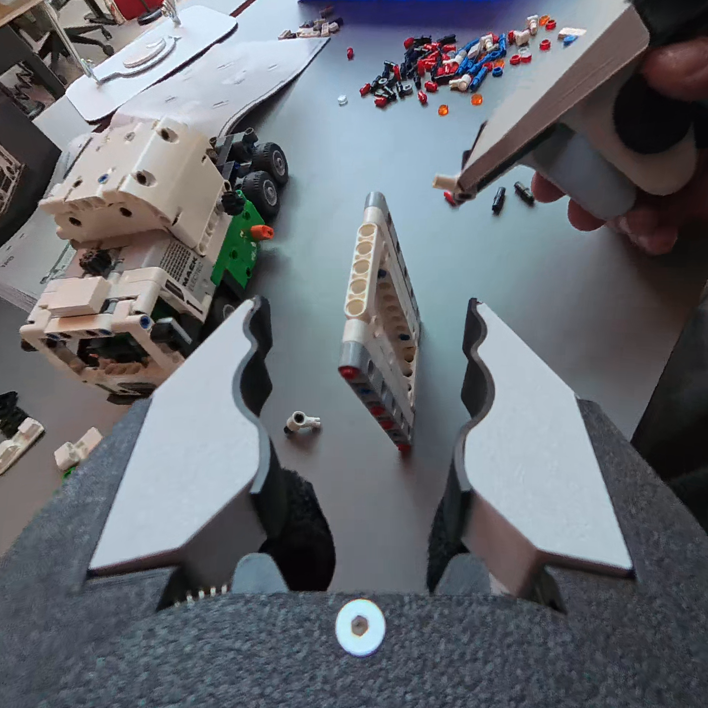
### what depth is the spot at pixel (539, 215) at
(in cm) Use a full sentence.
The spot at pixel (539, 215) sits 22.8cm from the camera.

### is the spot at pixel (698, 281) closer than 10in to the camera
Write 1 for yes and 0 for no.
1

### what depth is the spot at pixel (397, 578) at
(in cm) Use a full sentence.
The estimated depth of the spot at pixel (397, 578) from the camera is 16.5cm.

